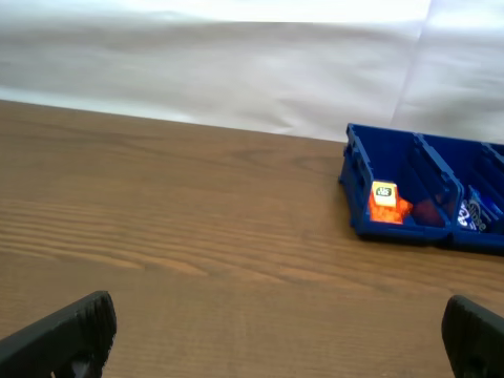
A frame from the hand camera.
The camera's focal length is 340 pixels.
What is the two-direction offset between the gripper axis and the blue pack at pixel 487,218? The in-plane displacement from the gripper axis to the blue pack at pixel 487,218 amounts to 24.2 centimeters right and 14.0 centimeters down.
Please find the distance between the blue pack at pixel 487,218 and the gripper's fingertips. The gap from the gripper tips to the blue pack at pixel 487,218 is around 40.7 centimeters.
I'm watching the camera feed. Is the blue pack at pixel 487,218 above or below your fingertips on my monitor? In the frame, the blue pack at pixel 487,218 is above the fingertips.
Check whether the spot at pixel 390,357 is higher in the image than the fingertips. No.
